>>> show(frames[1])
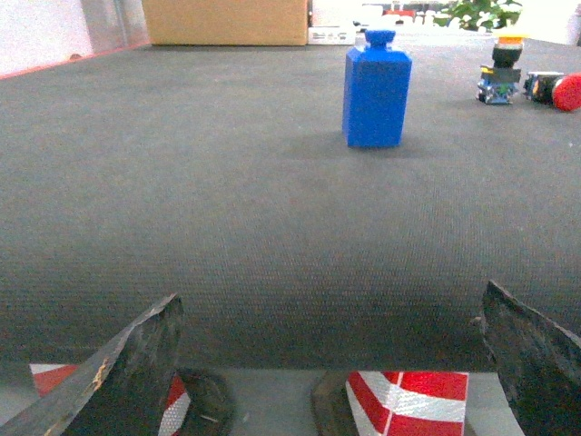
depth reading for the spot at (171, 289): 19.1 cm.
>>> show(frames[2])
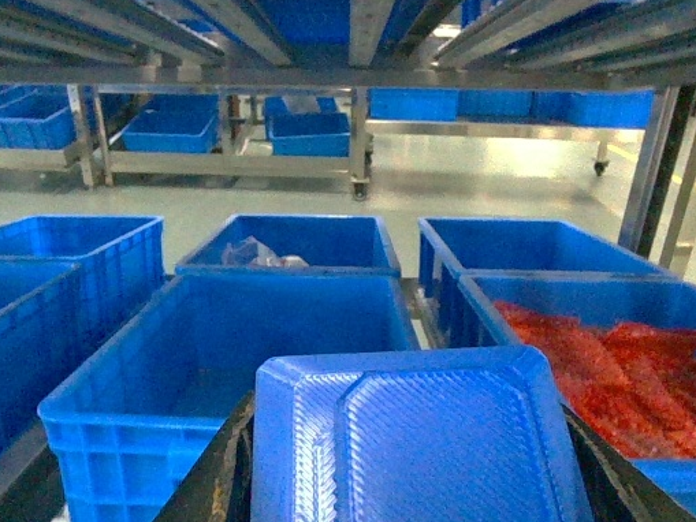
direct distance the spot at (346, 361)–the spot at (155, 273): 120.3 cm.
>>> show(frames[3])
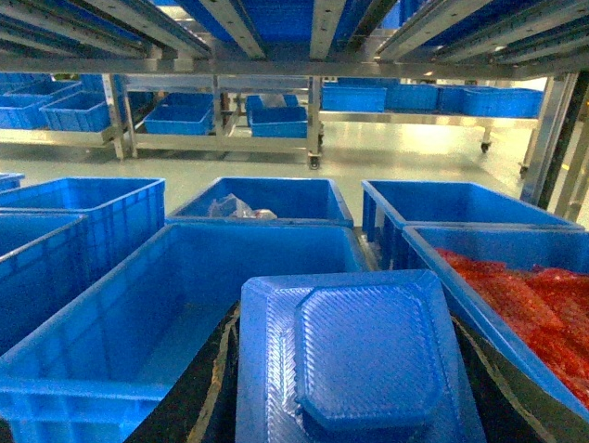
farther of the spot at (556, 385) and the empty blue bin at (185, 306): The empty blue bin at (185, 306).
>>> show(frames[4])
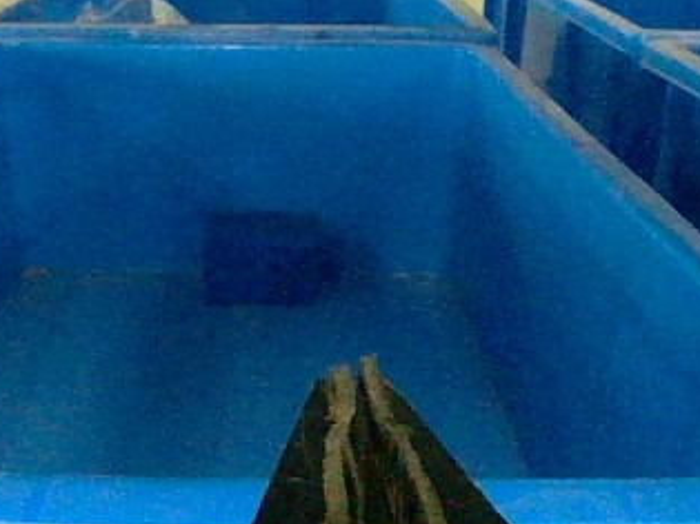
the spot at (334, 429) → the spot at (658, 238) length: 22.5 cm.
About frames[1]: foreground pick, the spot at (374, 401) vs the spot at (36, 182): The spot at (36, 182).
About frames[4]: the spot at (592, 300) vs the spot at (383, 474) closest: The spot at (383, 474).
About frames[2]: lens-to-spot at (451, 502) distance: 6.3 cm.
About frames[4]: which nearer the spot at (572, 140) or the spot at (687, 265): The spot at (687, 265).
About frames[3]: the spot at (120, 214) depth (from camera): 85.9 cm.
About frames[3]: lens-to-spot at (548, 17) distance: 50.6 cm.
